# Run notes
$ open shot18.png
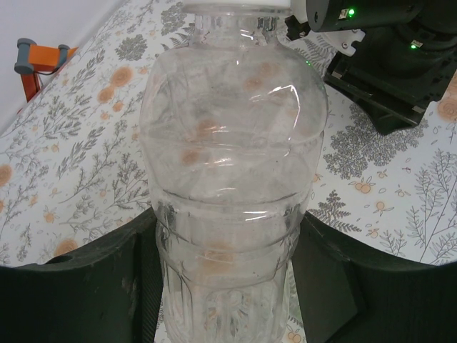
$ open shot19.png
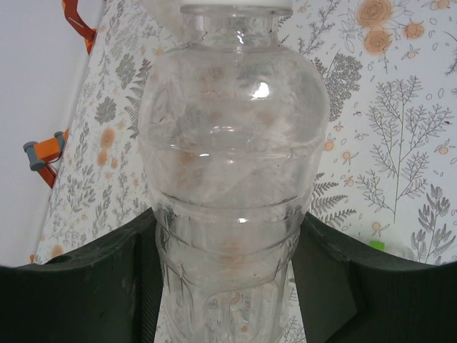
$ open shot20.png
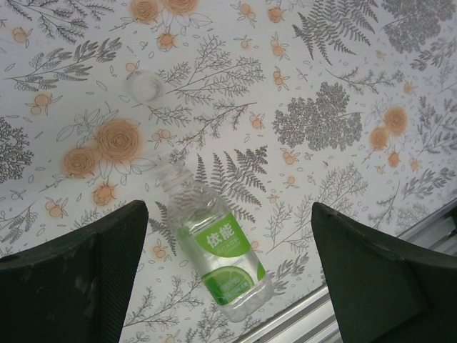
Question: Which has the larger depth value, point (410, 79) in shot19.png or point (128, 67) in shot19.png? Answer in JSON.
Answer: {"value": "point (128, 67) in shot19.png"}

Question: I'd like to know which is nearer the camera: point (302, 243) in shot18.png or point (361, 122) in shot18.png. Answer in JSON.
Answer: {"value": "point (302, 243) in shot18.png"}

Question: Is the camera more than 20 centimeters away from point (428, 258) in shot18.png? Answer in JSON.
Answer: {"value": true}

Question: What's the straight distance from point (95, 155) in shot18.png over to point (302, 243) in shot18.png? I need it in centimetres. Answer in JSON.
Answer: {"value_cm": 40.3}

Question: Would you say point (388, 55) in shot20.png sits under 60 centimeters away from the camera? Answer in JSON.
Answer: {"value": true}

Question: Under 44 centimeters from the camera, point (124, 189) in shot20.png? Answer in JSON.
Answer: {"value": true}

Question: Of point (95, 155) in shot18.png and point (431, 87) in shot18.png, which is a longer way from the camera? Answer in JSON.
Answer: {"value": "point (95, 155) in shot18.png"}

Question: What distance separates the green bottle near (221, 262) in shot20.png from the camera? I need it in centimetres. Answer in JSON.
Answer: {"value_cm": 25.3}

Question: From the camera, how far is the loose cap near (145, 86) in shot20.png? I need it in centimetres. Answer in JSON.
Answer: {"value_cm": 29.2}

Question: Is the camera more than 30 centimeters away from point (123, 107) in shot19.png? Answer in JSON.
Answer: {"value": true}

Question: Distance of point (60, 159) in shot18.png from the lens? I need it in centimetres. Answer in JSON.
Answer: {"value_cm": 45.1}

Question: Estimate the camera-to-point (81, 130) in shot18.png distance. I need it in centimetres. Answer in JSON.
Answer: {"value_cm": 45.9}

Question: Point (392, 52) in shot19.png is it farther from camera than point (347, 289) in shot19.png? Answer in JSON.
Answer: {"value": true}

